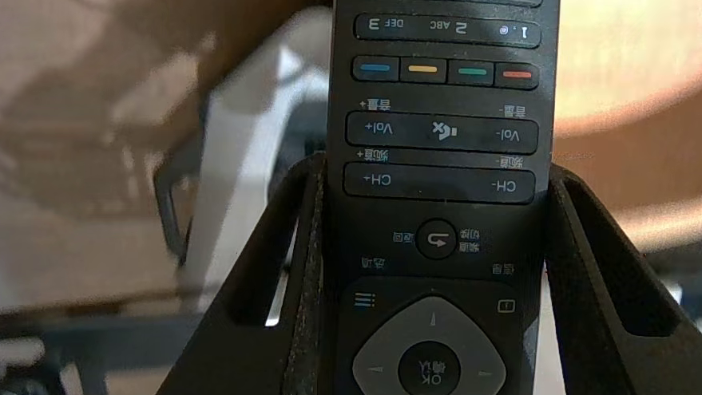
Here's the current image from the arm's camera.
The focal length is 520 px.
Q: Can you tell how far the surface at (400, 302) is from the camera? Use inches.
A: 4.4 inches
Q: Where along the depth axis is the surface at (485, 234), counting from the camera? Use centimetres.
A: 11.1 centimetres
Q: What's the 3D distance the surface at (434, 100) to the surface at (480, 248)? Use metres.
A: 0.034 metres
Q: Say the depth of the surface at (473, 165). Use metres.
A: 0.111 metres
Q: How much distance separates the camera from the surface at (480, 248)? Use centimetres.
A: 11.0 centimetres
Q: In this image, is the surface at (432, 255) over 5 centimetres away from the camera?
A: yes
